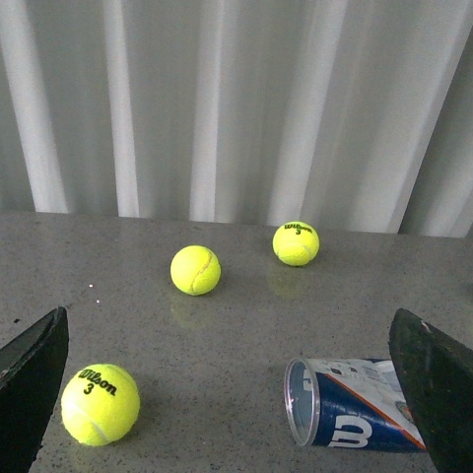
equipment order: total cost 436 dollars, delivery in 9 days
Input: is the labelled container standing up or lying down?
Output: it's lying down on its side.
Input: so is the can at (353, 402) left of the tool tip or what
Write 1 for yes and 0 for no.
Output: 0
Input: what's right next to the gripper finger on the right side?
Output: the container with the blue and white label
Input: How far past the fingertips, in the pointing direction, is the can at (353, 402) in meters? Number only.
Output: 0.126
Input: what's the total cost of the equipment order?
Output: the total cost is 436 dollars.
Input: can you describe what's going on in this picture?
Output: a few yellow-green tennis balls are spread out on a dark speckled surface, with a pale curtain or corrugated panel behind them. a clear-rimmed container with a blue, white and orange label lies at the lower right. two dark gripper fingers poke in from the left and right edges.
Input: What is the Wilson ball at (101, 403)'s position relative to the fingertips, in the tool frame in meters? Number only. Count right and down and forward as positive.
Output: -0.081, 0.203, 0.133
